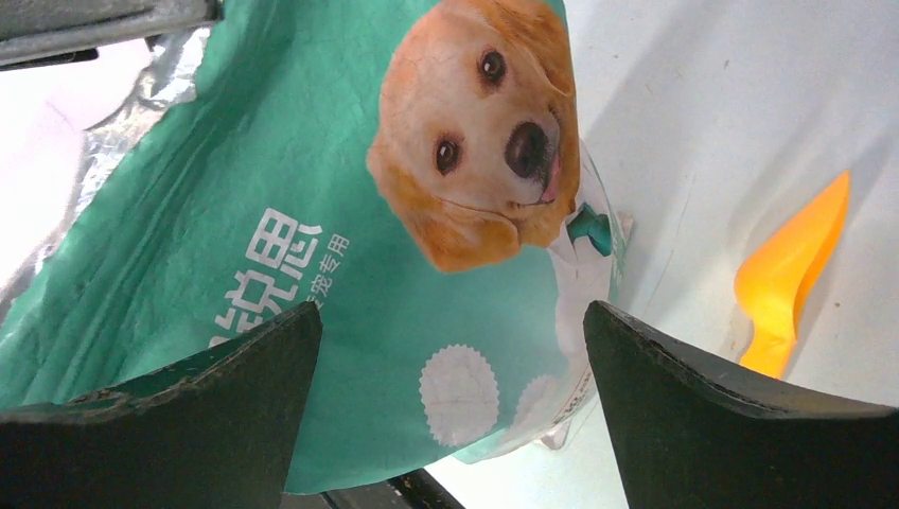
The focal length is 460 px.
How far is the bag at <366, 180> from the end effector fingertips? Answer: roughly 1.9 in
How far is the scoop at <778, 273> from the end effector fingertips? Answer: roughly 10.2 in
